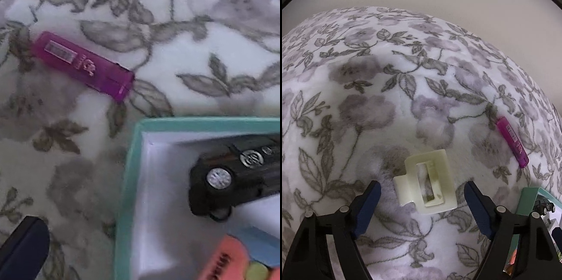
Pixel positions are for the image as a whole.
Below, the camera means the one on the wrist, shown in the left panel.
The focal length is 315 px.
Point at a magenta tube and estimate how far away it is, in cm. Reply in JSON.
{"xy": [83, 69], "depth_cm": 19.0}
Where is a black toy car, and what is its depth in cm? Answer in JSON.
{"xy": [255, 173], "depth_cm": 13.8}
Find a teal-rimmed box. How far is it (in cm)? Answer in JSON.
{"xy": [127, 202], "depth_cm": 14.3}
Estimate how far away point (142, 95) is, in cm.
19.1
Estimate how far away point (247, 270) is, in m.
0.115
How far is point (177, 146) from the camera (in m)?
0.176
